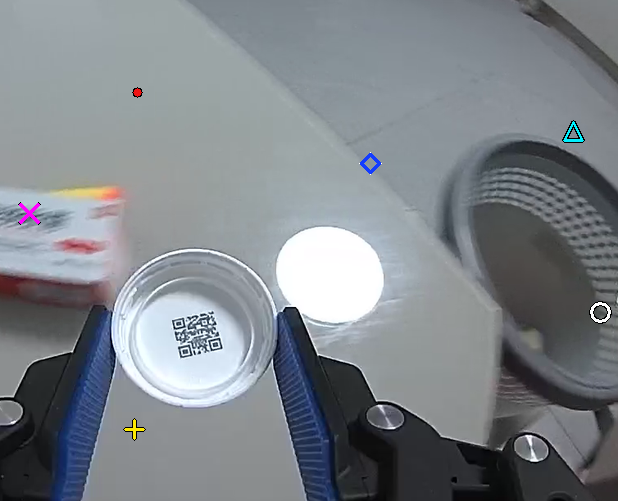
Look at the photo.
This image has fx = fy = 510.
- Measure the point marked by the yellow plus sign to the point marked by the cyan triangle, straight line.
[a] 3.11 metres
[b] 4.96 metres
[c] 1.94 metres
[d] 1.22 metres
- [c]
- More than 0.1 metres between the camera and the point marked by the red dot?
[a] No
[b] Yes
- [b]
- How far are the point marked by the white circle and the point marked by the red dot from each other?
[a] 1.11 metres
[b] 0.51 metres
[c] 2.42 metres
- [b]
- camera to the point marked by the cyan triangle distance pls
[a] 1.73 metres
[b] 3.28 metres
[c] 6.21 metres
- [a]
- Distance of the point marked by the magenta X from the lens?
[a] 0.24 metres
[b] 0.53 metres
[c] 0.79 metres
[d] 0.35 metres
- [a]
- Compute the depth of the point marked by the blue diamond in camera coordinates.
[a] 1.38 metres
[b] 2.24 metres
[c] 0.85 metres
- [a]
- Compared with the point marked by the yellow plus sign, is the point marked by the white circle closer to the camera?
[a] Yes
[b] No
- [b]
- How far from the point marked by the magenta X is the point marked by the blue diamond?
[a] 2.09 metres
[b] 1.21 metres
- [b]
